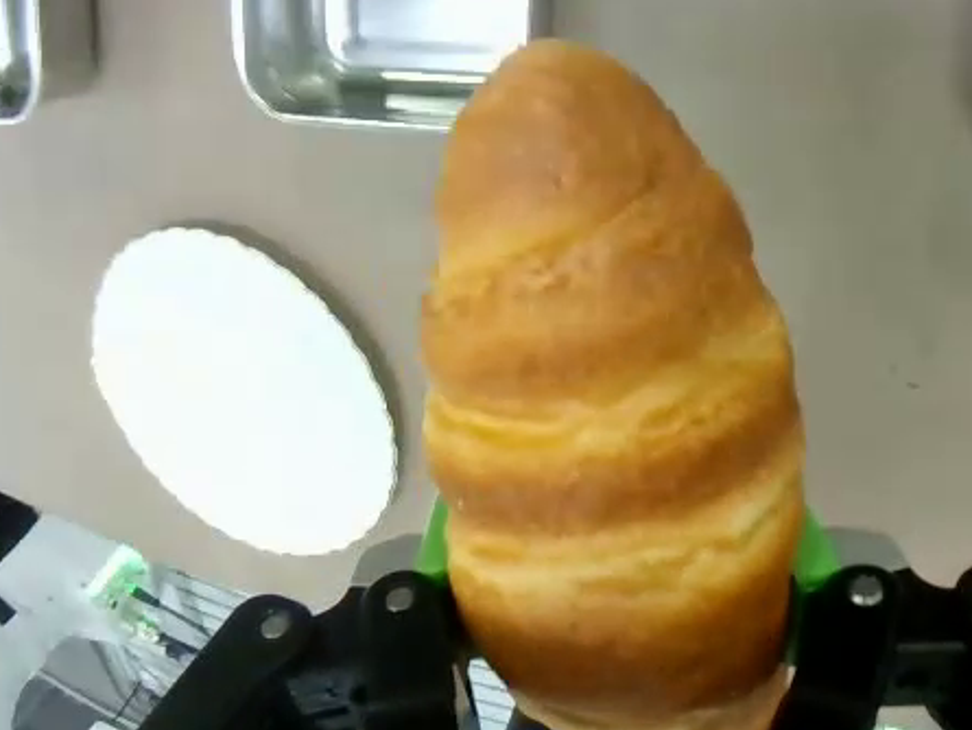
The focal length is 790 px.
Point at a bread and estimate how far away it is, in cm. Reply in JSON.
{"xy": [612, 425], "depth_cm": 9.3}
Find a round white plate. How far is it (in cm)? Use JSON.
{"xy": [239, 387], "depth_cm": 43.7}
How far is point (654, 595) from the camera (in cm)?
9.5
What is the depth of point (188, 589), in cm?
77.7
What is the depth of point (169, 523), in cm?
52.5
